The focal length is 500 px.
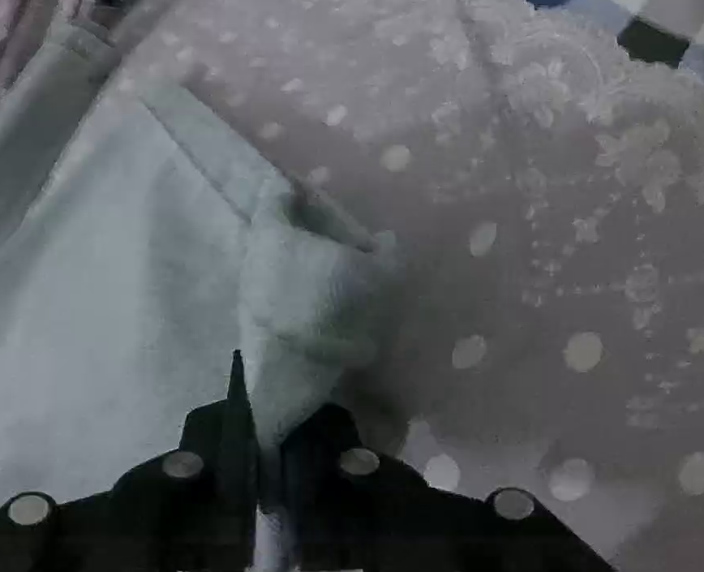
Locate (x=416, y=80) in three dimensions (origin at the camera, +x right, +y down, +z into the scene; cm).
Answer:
(2.4, -6.9, 16.1)

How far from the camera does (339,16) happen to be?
0.676ft

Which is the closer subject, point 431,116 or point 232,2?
point 431,116

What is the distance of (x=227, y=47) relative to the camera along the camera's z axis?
0.25 meters

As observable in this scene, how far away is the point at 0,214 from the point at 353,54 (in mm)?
272

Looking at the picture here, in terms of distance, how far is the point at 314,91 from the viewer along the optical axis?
0.19 m

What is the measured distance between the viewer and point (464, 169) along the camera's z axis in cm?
13.6

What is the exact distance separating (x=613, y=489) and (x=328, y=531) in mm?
57

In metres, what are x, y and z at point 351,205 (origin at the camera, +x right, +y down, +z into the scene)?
(0.000, -0.024, 0.150)

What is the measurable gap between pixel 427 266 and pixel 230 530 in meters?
0.08

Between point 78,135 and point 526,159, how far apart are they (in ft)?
1.06

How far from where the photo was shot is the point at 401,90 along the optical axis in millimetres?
162

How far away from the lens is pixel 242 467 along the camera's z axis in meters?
0.08

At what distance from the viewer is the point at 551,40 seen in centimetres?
13.8

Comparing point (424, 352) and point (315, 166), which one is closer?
point (424, 352)

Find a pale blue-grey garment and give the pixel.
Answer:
[80,322]

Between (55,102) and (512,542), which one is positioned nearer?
(512,542)

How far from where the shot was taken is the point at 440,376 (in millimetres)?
114
